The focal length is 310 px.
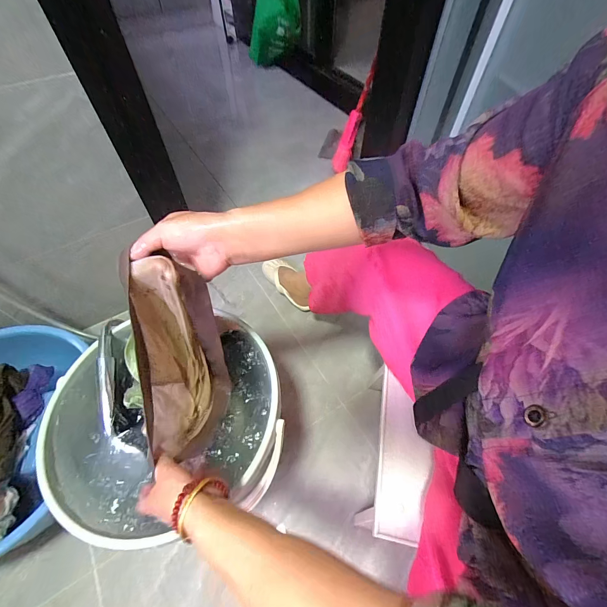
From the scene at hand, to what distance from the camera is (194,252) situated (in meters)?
0.320

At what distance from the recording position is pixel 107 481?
425mm

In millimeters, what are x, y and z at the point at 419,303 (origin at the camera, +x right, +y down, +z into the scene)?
(188, 0, 500)

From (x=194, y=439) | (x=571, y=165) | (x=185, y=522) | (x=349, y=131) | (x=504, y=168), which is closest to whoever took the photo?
(x=571, y=165)

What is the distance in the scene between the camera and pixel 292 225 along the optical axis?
12.43 inches

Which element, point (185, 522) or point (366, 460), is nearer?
point (185, 522)

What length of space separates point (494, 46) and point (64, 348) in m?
1.190

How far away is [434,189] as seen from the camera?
276 mm

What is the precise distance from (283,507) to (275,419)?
345 millimetres

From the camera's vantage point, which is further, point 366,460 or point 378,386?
point 378,386

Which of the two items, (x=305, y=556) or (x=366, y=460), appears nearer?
(x=305, y=556)

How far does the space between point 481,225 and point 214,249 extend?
25.6 centimetres

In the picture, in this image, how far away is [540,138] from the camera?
0.210 m

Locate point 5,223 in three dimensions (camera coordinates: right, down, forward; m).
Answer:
(-0.609, -0.163, 0.629)

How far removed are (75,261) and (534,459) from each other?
938mm

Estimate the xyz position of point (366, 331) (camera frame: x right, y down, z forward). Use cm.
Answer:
(18.4, 8.1, 90.3)

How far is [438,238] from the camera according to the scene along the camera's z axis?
31.9 centimetres

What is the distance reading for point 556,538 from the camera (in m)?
0.172

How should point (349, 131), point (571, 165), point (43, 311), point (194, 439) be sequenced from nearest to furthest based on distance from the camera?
1. point (571, 165)
2. point (194, 439)
3. point (43, 311)
4. point (349, 131)

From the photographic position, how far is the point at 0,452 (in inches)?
22.53

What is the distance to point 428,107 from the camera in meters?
0.931

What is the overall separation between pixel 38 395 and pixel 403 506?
762 mm

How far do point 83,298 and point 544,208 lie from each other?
3.286ft
